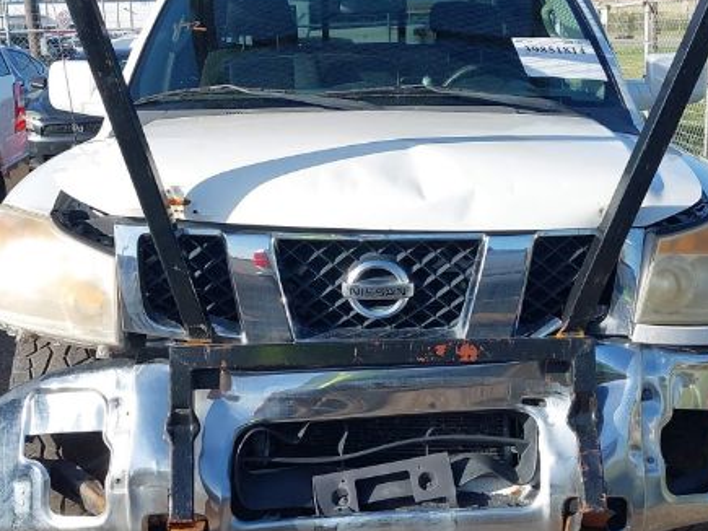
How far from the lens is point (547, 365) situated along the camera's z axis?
100 inches

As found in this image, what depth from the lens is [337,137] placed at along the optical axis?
3009 mm

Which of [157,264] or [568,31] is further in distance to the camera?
[568,31]

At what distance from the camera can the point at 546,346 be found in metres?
2.52

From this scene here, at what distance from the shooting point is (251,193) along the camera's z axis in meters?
2.60

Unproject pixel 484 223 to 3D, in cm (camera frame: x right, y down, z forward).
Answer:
(33, -11, 256)

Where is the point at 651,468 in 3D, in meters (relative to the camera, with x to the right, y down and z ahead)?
(0.73, 0.49, 2.55)

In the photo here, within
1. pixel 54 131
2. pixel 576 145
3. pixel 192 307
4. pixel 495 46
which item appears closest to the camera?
pixel 192 307

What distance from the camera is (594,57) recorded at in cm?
372

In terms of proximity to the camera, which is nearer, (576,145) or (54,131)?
(576,145)

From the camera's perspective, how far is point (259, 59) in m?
3.78

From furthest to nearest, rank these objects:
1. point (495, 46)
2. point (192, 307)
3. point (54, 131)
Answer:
point (54, 131), point (495, 46), point (192, 307)

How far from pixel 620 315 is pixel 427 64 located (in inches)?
58.7

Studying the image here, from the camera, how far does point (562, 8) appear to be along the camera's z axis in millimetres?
3941

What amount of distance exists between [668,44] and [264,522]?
1649 centimetres

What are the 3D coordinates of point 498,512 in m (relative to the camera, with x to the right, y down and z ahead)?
(0.35, 0.59, 2.50)

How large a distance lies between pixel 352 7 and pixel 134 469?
82.7 inches

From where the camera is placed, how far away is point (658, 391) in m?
2.57

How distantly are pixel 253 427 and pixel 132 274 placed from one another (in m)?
0.48

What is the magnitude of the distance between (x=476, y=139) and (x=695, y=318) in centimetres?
81

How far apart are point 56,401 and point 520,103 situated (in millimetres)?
1856

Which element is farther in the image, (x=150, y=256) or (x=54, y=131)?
(x=54, y=131)

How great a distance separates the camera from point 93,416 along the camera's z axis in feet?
8.27
